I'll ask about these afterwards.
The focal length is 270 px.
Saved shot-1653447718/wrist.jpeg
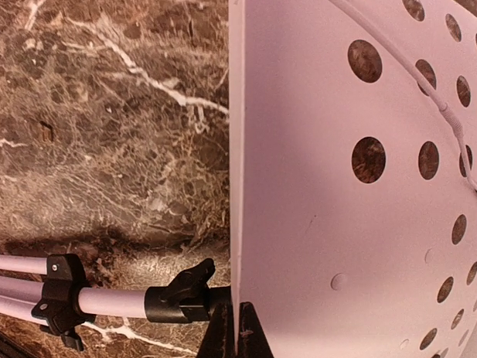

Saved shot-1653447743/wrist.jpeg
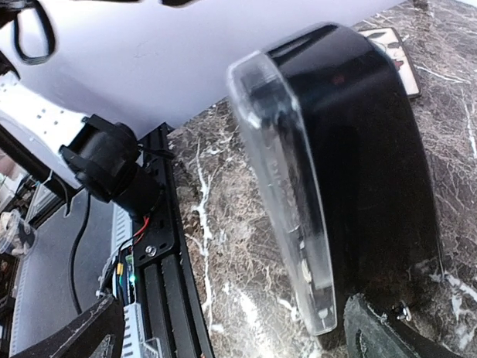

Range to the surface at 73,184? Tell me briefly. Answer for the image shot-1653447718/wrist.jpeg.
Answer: Around 7.6 inches.
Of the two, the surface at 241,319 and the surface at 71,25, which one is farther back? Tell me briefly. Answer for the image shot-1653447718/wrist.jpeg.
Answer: Looks like the surface at 71,25.
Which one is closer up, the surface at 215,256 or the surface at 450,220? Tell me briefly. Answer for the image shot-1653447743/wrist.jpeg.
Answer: The nearer one is the surface at 450,220.
